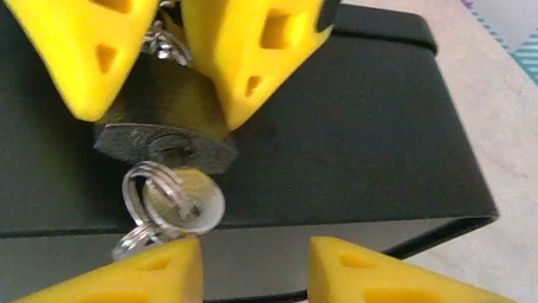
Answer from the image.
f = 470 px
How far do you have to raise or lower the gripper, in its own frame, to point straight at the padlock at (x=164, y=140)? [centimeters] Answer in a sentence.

Viewed through the wrist-mounted camera, the padlock at (x=164, y=140) is displaced vertically from the gripper's boresight by 1.9cm up.

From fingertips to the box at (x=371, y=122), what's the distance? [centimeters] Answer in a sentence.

Right now, the box at (x=371, y=122) is 8.1cm from the gripper tips.

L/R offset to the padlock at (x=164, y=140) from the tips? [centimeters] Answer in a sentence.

To line the gripper up with the padlock at (x=164, y=140), it needs to move 1.9cm to the left.

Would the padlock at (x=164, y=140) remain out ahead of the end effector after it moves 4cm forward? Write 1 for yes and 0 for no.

0

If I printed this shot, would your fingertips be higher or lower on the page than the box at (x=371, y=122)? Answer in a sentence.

In the shot, the fingertips appear lower than the box at (x=371, y=122).

